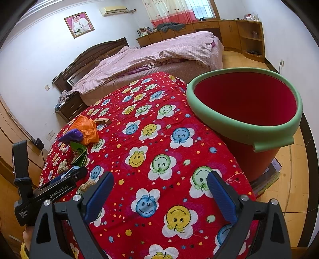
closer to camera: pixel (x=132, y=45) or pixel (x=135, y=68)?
Pixel (x=135, y=68).
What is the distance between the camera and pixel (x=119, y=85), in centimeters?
106.0 centimetres.
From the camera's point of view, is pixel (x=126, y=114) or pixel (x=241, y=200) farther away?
Pixel (x=126, y=114).
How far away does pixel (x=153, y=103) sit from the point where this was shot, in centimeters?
26.0 centimetres.
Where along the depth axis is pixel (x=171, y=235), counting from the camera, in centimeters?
9.6 centimetres.
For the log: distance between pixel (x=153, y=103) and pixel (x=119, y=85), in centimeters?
98.5 centimetres.
